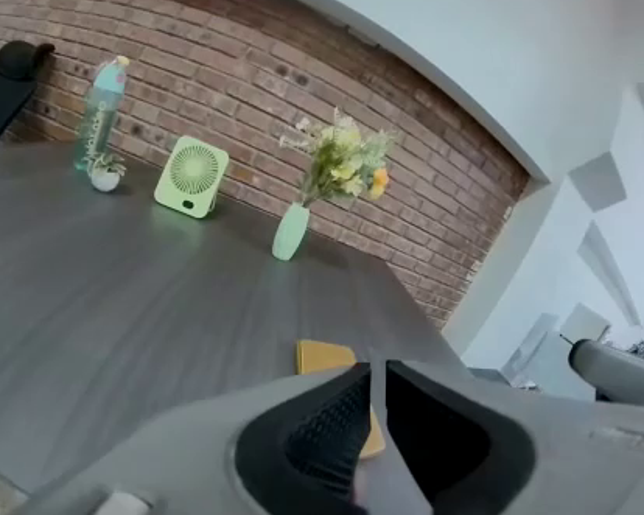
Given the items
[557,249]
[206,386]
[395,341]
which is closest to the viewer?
[206,386]

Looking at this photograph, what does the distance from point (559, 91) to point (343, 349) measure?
4.198 ft

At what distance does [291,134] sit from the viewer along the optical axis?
722 millimetres

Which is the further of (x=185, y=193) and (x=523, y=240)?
(x=523, y=240)

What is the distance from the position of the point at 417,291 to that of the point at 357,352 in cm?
74.7

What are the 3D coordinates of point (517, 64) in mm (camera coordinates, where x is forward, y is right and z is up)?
(505, 668, 726)

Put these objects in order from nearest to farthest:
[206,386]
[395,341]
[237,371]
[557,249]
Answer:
[206,386]
[237,371]
[395,341]
[557,249]

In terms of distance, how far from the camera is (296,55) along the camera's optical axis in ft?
2.04

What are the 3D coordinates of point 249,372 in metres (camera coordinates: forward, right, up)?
(0.252, -0.084, -0.126)

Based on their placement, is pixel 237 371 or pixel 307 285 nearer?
pixel 237 371

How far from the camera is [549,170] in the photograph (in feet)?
2.18

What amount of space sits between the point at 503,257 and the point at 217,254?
1.09 meters

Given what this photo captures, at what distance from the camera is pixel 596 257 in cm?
102.3

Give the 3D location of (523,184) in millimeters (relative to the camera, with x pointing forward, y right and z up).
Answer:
(822, 945, 356)

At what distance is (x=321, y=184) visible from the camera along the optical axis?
46.3 centimetres

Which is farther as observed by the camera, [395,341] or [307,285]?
[307,285]

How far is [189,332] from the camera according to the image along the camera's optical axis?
266 mm

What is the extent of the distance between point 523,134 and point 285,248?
94.6 cm

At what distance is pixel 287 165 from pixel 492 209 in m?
0.90

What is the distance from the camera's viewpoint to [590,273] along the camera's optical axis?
111.9 centimetres

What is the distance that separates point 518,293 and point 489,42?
1.05 metres

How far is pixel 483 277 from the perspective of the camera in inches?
36.91

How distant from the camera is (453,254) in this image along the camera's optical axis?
3.078ft
